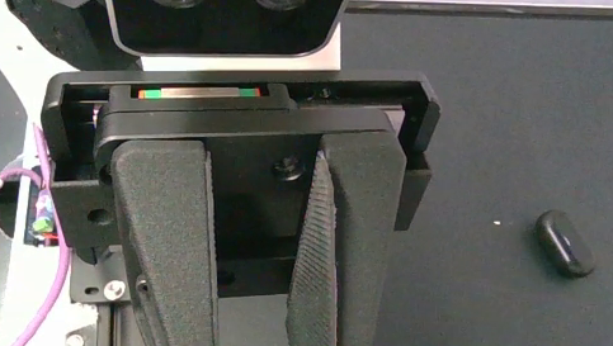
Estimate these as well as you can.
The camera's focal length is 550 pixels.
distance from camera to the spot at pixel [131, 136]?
The range from the camera to the spot at pixel [131, 136] is 11.8 centimeters.
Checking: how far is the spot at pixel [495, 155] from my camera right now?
Seen from the camera, the spot at pixel [495, 155] lies at a depth of 58.0 centimeters.
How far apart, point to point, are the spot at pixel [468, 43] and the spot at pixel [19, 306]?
The straight-line distance between the spot at pixel [468, 43] and the spot at pixel [19, 306] is 54.4 centimeters.
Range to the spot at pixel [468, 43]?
By my estimate, the spot at pixel [468, 43] is 66.0 centimeters from the camera.
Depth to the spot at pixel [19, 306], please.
The spot at pixel [19, 306] is at a depth of 40.9 centimeters.
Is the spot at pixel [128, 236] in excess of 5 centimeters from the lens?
Yes.
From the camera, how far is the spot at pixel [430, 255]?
The picture puts the spot at pixel [430, 255] at a depth of 50.5 centimeters.
